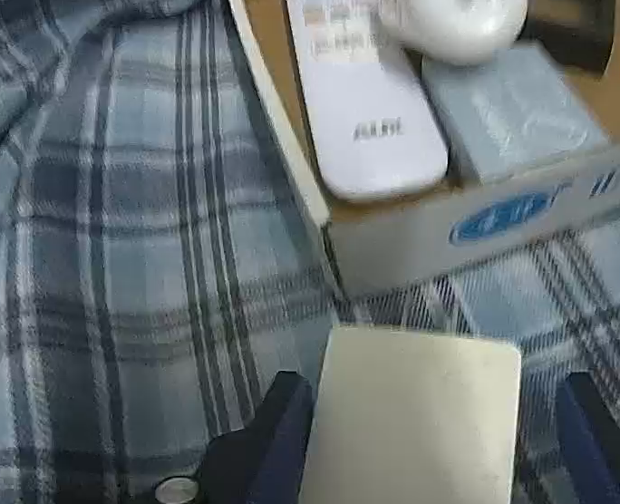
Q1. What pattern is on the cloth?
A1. plaid

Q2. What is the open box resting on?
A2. the checked cloth

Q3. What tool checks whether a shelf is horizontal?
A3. a spirit level

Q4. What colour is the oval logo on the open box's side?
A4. blue

Q5. Could you tell me how far apart the box near (x=530, y=208) and the grey pack near (x=512, y=118) really are, in inches? Number only.
A5. 1.5

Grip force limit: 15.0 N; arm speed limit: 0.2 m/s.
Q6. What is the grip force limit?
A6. 15.0 N

